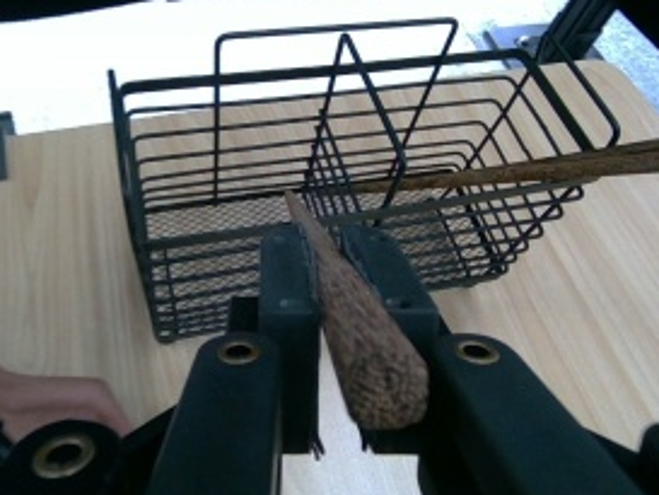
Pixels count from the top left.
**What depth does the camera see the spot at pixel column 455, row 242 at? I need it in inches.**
13.7in

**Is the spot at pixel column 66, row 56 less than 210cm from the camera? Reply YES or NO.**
YES

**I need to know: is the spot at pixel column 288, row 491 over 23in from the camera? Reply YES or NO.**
NO

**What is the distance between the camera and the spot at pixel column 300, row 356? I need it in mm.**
83mm

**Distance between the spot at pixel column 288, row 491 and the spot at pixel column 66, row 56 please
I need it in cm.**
129.2cm

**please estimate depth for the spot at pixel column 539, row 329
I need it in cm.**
34.0cm

